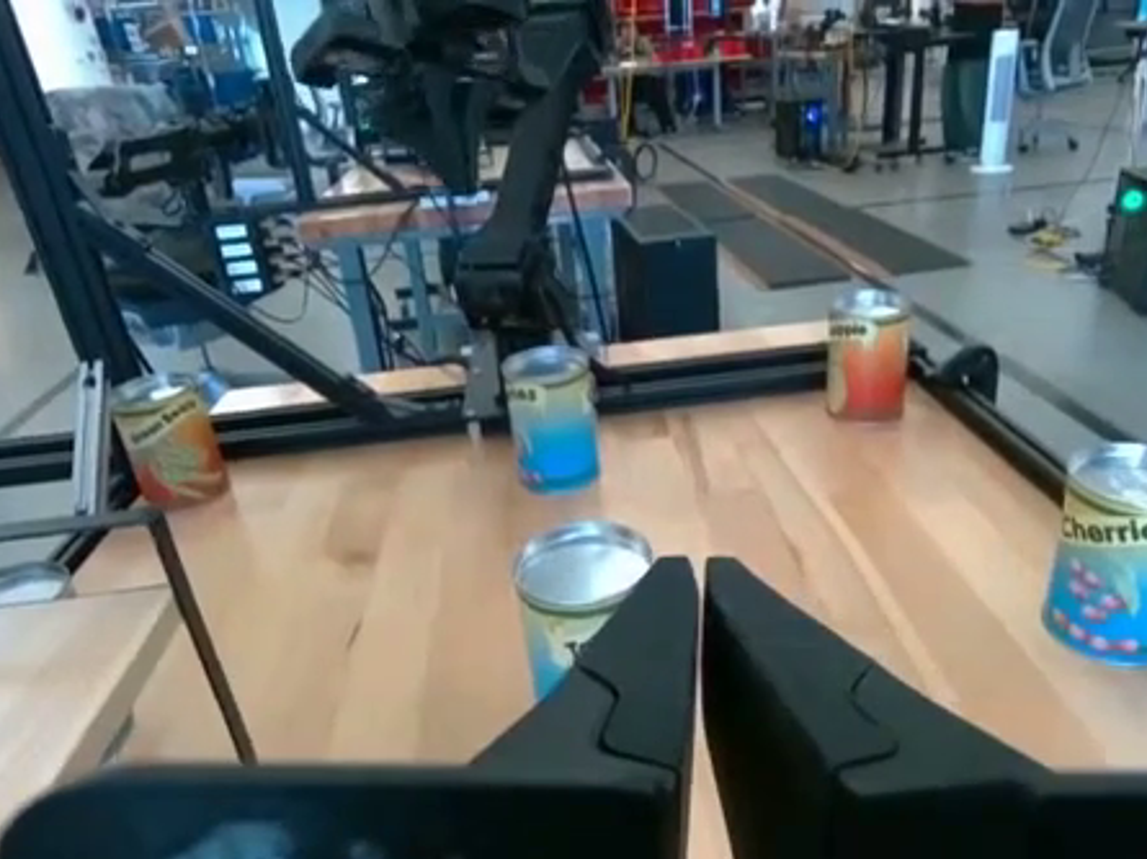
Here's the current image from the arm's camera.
Input: Explaining to a person looking back at the camera: is the orange-labelled can at pixel x=161, y=414 on their right or left relative to the blue-labelled can at pixel x=1140, y=493?
Output: right
Input: If an object at the centre and the blue-labelled can at pixel x=1140, y=493 were listed from left to right, would the blue-labelled can at pixel x=1140, y=493 be listed before or after the centre object?
Output: after
Input: Would the blue-labelled can at pixel x=1140, y=493 need a longer hook than the orange-labelled can at pixel x=161, y=414 to pull it in to the camera?
Output: no
